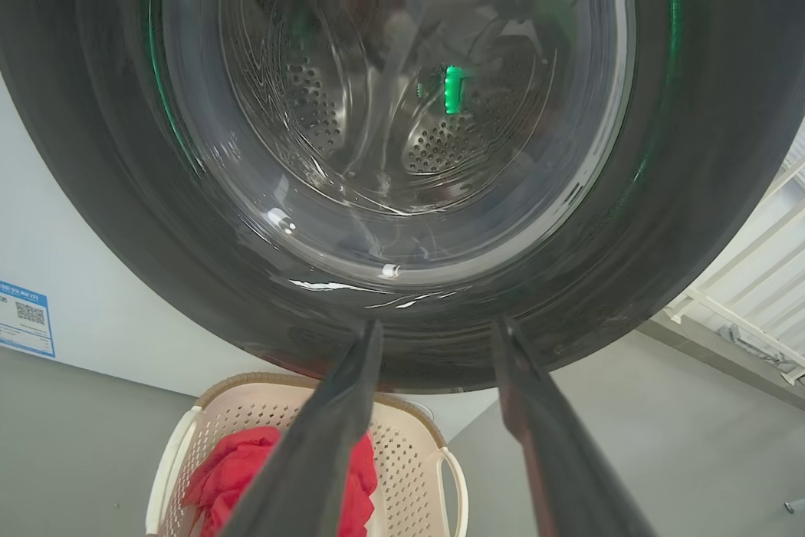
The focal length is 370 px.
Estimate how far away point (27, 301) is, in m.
0.347
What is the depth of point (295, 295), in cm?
31.9
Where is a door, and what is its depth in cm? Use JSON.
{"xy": [635, 253], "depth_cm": 28.5}
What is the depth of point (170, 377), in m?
0.427
